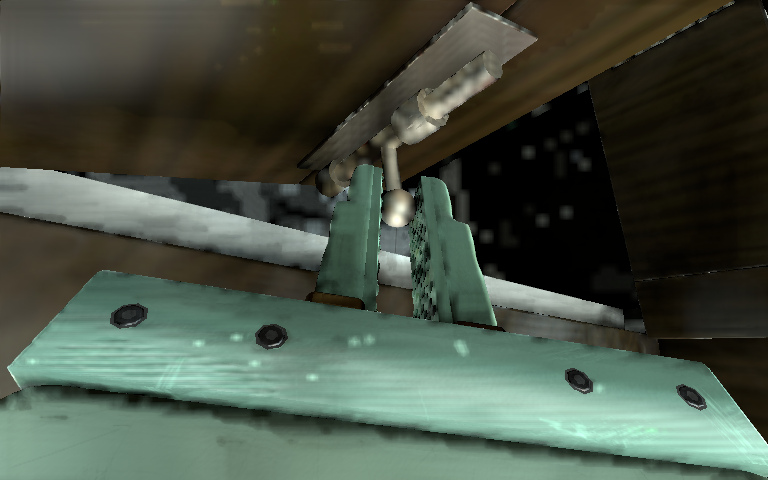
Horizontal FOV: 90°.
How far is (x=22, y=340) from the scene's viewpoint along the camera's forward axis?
13.6cm

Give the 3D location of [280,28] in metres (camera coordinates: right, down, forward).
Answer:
(-0.025, -0.051, 0.093)

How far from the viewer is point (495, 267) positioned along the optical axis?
1281 mm

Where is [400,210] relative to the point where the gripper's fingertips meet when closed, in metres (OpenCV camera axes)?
(0.001, 0.008, -0.017)

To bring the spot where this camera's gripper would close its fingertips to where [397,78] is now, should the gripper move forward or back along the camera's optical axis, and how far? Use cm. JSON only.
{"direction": "back", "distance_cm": 3.4}

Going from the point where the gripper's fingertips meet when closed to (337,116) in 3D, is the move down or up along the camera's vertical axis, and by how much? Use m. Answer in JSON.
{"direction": "up", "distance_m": 0.026}

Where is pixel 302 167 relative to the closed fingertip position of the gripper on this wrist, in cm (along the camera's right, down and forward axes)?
(-4.2, -1.5, 2.6)

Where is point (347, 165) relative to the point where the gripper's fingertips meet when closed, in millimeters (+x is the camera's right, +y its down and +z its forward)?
(-20, -13, 9)

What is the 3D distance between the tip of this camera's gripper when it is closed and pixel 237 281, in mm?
89

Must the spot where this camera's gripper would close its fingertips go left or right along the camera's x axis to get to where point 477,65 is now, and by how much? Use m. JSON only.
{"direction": "right", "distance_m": 0.020}

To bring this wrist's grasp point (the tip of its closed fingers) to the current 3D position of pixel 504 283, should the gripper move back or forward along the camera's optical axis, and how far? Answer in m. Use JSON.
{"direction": "forward", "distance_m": 0.238}

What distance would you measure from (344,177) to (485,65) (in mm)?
80

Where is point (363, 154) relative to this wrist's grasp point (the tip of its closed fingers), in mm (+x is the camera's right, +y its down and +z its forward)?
(-13, -15, -1)

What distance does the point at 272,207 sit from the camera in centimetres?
119.0

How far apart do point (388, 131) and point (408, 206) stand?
28 millimetres

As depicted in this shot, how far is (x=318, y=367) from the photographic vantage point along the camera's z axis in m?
0.056

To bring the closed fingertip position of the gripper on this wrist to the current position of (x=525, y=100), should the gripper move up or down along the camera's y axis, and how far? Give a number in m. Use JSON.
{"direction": "up", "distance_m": 0.036}

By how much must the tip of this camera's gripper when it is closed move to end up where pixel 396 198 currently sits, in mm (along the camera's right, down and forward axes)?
(0, 4, -17)

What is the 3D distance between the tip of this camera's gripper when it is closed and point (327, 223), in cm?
115.4

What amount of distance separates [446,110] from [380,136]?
0.099ft
